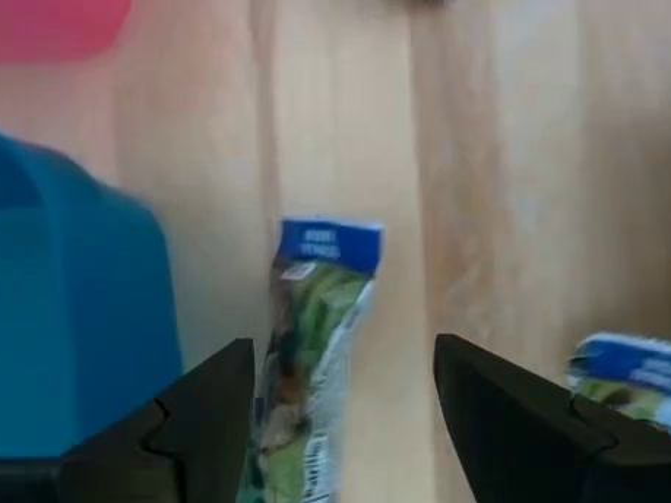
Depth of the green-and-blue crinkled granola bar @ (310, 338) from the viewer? 0.127 metres
